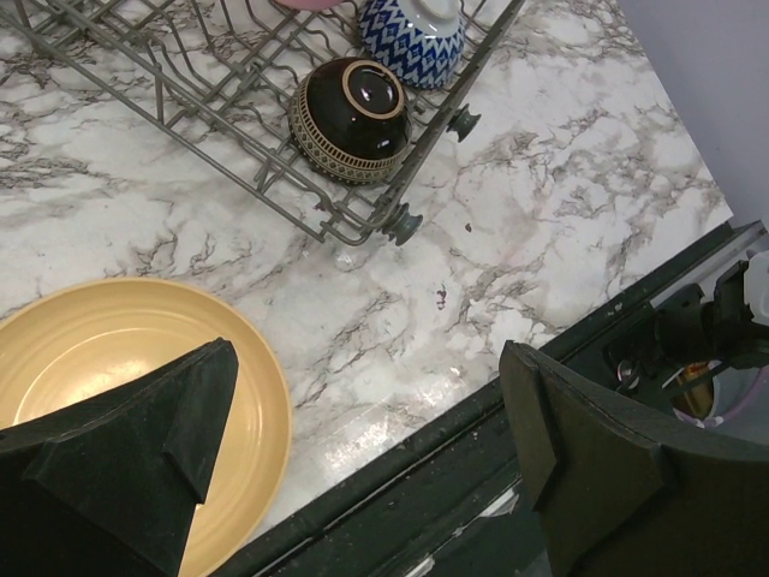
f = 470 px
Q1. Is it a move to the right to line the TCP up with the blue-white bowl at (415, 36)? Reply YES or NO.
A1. YES.

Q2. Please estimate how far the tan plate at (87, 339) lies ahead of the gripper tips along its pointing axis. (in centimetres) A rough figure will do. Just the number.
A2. 9

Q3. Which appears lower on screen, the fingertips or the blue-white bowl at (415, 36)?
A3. The fingertips.

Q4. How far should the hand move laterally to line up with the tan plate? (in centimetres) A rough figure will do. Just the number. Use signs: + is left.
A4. 19

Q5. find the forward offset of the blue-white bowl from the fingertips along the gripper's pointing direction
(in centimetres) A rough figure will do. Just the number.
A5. 39

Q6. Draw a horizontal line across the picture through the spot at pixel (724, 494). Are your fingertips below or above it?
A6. Above.

